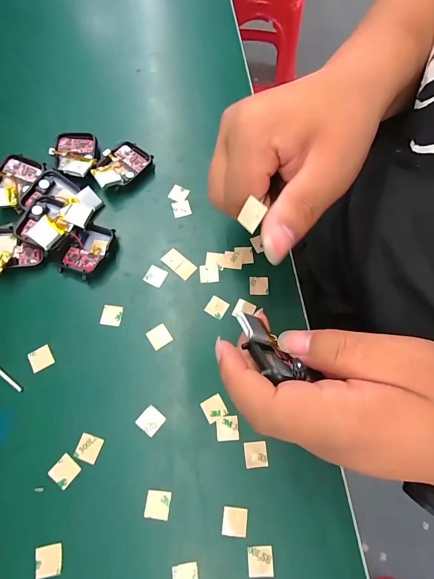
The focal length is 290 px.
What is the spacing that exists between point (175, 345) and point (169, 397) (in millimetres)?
37

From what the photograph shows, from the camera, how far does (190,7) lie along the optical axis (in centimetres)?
36.3

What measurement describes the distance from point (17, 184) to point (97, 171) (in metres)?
0.07

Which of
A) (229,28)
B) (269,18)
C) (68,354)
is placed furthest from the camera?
(269,18)

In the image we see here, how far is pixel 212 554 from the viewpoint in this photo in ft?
0.59

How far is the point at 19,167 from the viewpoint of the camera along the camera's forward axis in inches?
10.17

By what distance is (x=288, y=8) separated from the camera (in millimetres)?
946

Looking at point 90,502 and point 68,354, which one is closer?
point 90,502

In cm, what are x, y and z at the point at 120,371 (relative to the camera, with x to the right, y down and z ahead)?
(-7.1, 6.0, 21.5)

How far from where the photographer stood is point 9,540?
18.3 centimetres

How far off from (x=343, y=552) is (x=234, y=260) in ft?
0.69

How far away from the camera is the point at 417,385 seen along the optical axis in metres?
0.13

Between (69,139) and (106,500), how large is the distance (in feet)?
0.96

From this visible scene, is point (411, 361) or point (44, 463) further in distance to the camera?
point (44, 463)

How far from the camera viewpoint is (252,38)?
4.290ft

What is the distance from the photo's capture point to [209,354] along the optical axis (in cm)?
22.3

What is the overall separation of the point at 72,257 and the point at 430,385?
242 mm

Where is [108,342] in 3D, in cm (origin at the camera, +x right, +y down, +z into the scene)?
(-8.2, 4.0, 22.3)

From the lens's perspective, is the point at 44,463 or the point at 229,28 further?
the point at 229,28

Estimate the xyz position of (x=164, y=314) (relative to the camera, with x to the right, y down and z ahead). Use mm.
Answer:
(-41, 20, 232)

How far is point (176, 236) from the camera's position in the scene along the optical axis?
0.835 ft

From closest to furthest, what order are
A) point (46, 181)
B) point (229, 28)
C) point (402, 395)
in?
1. point (402, 395)
2. point (46, 181)
3. point (229, 28)

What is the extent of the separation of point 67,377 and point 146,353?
2.27 inches
